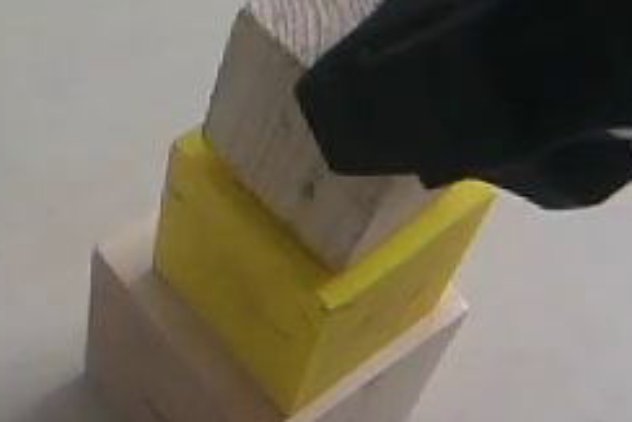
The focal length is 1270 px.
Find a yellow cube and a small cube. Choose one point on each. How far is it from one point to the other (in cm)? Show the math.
Yellow cube: at (299, 322), depth: about 31.0 cm
Small cube: at (293, 24), depth: about 27.3 cm
Offset in the image plane: about 6.7 cm
Depth offset = 31.0 - 27.3 = 3.7 cm
Total distance = sqrt(offset in the image plane^2 + depth offset^2) = sqrt(6.7^2 + 3.7^2) = 7.7 cm
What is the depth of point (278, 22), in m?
0.273
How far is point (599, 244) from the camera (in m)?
0.496
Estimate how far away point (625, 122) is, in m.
0.205
